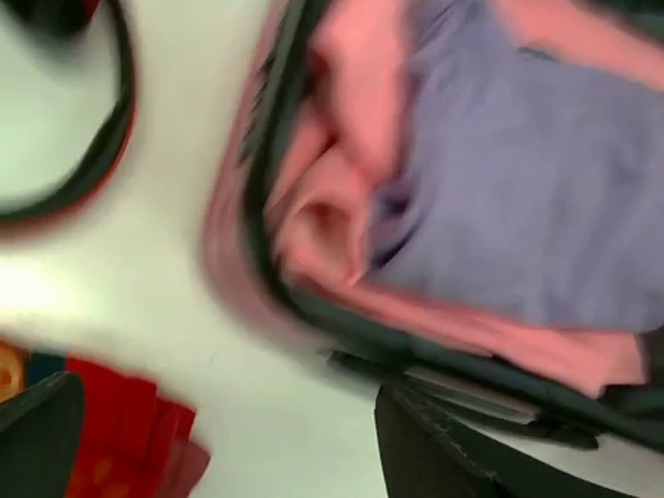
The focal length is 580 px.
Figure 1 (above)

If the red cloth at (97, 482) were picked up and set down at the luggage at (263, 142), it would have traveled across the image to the right.
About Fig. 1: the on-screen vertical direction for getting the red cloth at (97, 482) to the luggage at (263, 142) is up
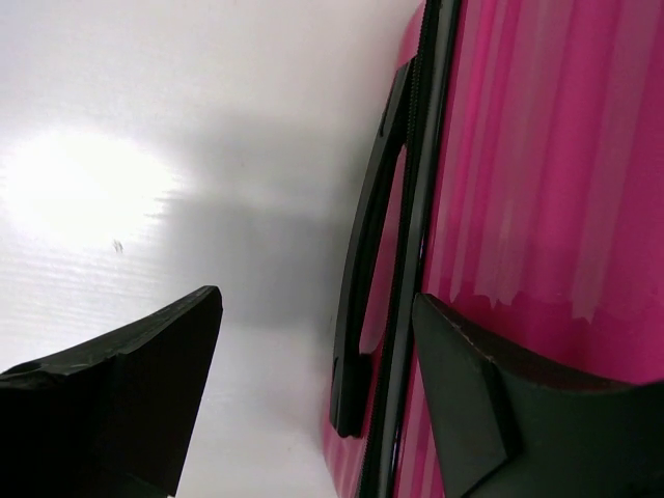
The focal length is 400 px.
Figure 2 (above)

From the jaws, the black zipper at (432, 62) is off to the right as seen in the photo.
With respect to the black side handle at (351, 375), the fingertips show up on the left side of the frame.
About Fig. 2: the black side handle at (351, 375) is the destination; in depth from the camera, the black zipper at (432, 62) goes farther
